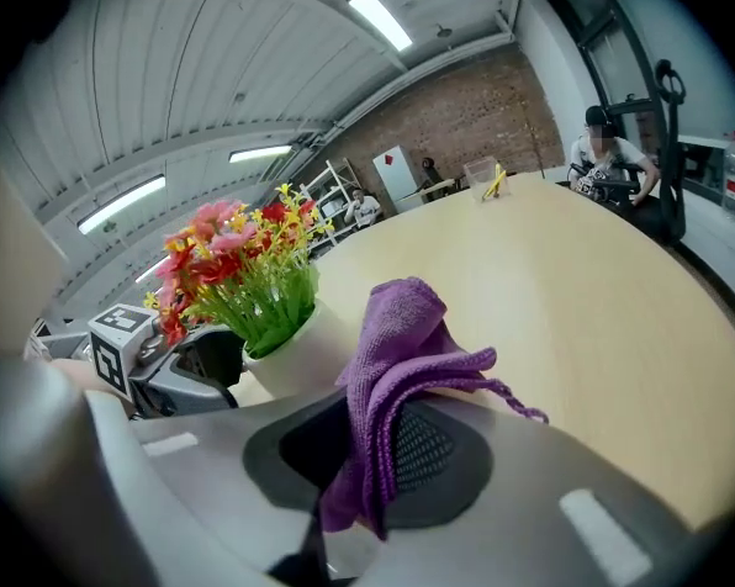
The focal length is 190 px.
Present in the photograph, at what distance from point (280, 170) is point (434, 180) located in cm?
361.0

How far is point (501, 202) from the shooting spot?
393mm

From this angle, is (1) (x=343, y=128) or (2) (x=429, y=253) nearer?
(2) (x=429, y=253)

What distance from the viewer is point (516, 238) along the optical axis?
238 mm

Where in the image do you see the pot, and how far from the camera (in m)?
[285, 354], 0.163 m

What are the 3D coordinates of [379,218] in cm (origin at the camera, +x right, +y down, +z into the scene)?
(20.9, -136.7, 327.1)

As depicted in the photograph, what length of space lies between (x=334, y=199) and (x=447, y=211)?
4.125 meters

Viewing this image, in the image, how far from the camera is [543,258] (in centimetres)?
17.2

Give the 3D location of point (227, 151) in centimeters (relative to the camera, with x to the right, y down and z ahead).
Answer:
(-239.4, -242.3, 228.5)

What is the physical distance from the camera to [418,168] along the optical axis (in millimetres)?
3139

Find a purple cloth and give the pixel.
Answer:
[402, 342]

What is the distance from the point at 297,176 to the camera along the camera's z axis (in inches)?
177.00

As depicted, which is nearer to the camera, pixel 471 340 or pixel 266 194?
pixel 471 340

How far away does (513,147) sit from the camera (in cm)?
210.6

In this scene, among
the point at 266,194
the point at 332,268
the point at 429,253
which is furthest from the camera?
the point at 266,194

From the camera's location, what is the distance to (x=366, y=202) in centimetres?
306.2

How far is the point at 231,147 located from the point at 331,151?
2253mm

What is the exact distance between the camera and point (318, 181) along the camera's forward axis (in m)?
3.852

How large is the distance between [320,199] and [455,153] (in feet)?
10.421
